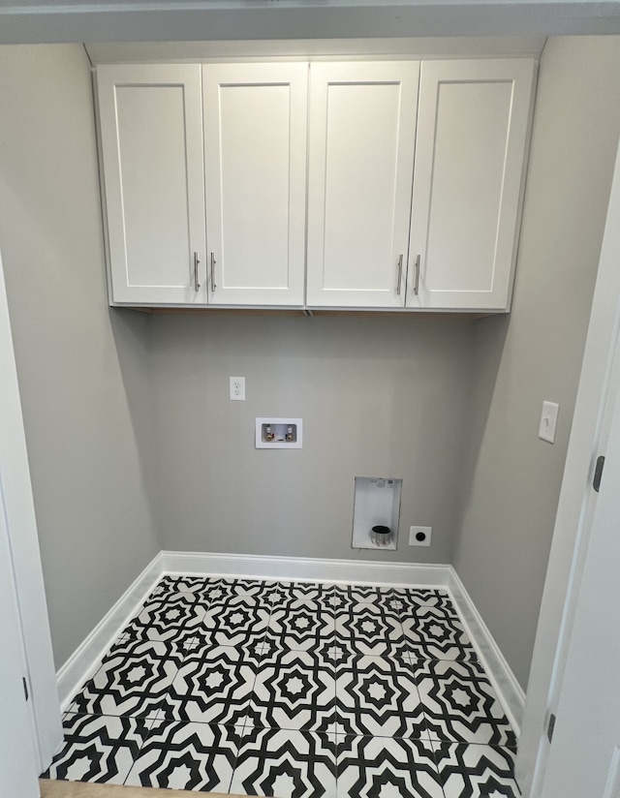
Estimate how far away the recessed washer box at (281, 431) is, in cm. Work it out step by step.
Edge pixels: (255, 433), (302, 433)
Actual span ≈ 26.3 cm
Apparent span = 302 - 255 = 47 px
Focal length ≈ 360 px
Distance from the camera = focal length × actual span / apparent span = 360 × 26.3 / 47 = 201.4 cm
